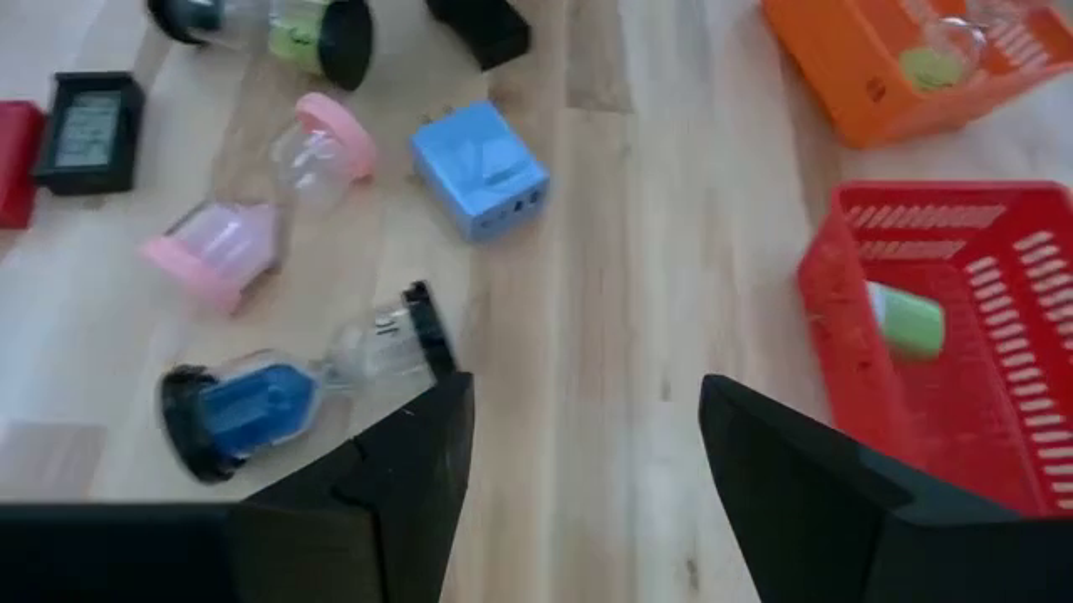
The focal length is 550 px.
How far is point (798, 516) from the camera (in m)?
0.072
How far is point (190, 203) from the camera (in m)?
0.262
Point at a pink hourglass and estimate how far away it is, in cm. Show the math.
Location: (252, 211)
Edges: (182, 285), (251, 205)
Size in the image = √((251 - 182)² + (285 - 205)²) = 106 px
Real size ≈ 4.4 cm
Depth = focal length · real size / size in the image = 550 · 4.4 / 106 = 22.8 cm
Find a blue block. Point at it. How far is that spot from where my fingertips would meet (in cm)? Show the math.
Where the fingertips would meet: pixel (590, 395), depth ≈ 10.9 cm
Blue block: pixel (478, 168), depth ≈ 25.3 cm
Forward = object depth - fingertip depth = 25.3 - 10.9 = 14.4 cm
Right of the fingertips ≈ -3.8 cm
Down from the fingertips ≈ -8.1 cm
Straight-line distance = √(forward² + right² + down²) = √(14.4² + (-3.8)² + (-8.1)²) = 17.0 cm
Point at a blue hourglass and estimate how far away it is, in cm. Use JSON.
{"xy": [252, 402], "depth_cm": 19.6}
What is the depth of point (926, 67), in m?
0.301
